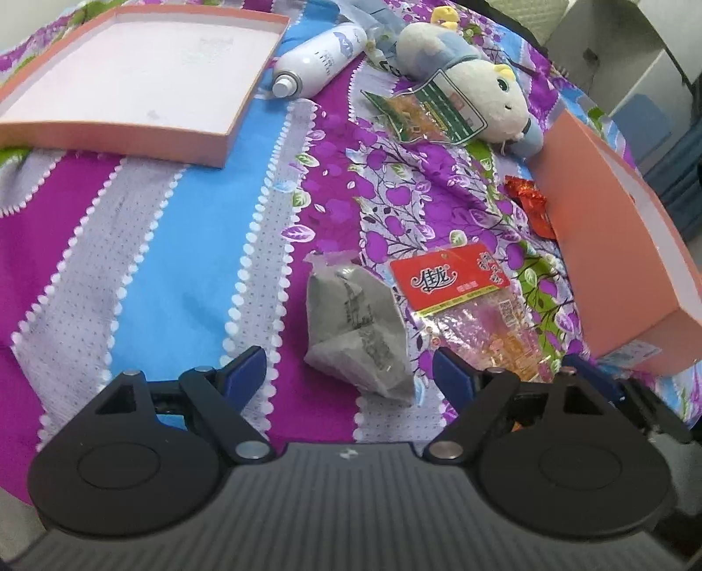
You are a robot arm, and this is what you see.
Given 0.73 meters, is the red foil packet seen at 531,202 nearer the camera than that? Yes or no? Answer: yes
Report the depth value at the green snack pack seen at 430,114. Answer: The range from the camera to the green snack pack seen at 430,114 is 0.372 meters.
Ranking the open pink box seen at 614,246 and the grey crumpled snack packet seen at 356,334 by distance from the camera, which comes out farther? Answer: Comparing the open pink box seen at 614,246 with the grey crumpled snack packet seen at 356,334, the object at greater depth is the open pink box.
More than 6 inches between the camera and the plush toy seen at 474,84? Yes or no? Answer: yes
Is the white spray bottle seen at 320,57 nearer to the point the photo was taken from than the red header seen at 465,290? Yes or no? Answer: no
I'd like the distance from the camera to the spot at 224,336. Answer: From the lens, the spot at 224,336 is about 0.162 meters away.
